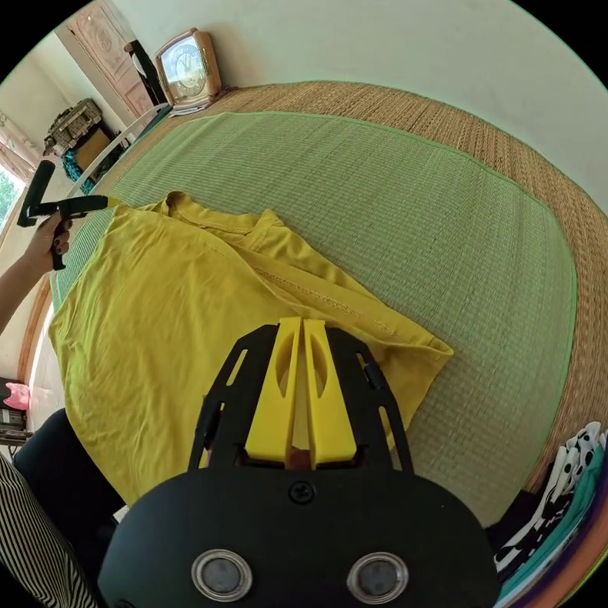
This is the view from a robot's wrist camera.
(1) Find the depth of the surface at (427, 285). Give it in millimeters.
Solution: 197 mm
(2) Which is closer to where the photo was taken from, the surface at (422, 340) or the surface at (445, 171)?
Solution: the surface at (422, 340)
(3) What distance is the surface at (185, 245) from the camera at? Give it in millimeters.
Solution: 280 mm
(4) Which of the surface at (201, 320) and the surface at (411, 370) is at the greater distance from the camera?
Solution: the surface at (201, 320)
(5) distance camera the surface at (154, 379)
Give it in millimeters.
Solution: 208 mm
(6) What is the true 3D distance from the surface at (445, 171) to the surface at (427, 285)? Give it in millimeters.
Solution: 204 mm
